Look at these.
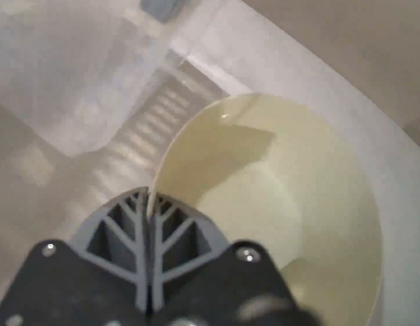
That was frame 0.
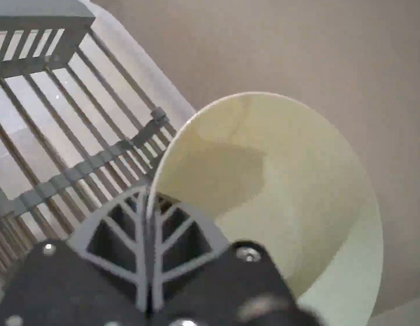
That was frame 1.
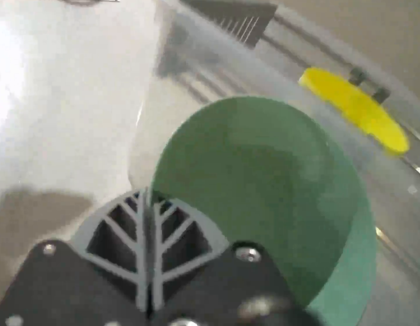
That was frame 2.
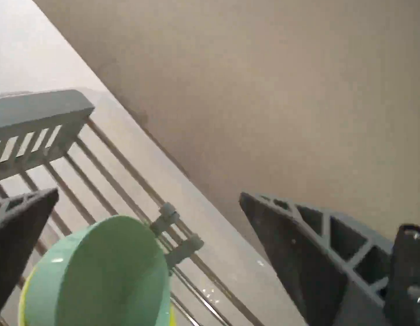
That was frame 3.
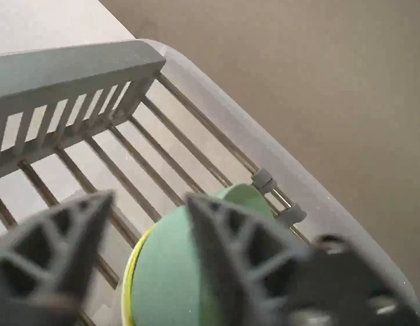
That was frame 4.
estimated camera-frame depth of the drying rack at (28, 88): 0.139 m.
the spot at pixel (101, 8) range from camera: 0.758 m.
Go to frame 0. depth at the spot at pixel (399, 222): 0.452 m.
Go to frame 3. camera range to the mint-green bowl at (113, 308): 0.225 m.
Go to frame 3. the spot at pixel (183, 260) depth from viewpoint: 0.321 m.
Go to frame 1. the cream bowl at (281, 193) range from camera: 0.204 m.
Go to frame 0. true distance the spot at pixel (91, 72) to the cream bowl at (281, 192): 0.154 m.
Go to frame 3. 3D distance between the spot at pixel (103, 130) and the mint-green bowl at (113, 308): 0.517 m.
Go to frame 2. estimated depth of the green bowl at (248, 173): 0.180 m.
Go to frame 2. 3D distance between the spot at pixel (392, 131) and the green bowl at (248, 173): 0.196 m.
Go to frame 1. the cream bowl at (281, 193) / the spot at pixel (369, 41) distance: 0.771 m.
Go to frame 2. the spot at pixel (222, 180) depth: 0.179 m.
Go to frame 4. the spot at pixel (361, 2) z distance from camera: 0.700 m.
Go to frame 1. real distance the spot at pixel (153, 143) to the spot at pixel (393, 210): 0.887 m.
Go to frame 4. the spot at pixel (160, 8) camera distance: 0.959 m.
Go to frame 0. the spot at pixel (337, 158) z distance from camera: 0.197 m.
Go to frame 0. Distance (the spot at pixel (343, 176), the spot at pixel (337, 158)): 0.012 m.
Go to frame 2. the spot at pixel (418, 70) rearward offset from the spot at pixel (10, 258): 0.611 m.
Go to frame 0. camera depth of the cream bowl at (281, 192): 0.216 m.
